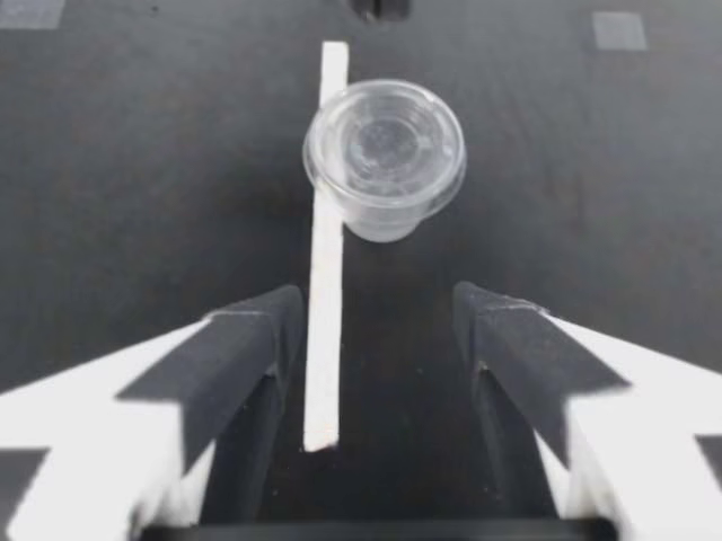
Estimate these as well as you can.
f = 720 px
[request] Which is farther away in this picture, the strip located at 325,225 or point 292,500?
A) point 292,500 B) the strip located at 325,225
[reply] B)
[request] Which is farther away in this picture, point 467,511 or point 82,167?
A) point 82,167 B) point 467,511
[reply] A)
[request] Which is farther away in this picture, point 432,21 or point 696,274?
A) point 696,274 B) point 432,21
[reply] B)
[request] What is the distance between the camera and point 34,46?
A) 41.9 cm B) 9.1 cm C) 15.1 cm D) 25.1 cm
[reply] D)
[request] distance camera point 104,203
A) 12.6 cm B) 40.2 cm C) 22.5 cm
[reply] C)
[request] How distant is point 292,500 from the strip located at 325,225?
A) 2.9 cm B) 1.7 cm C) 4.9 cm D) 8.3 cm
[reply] D)
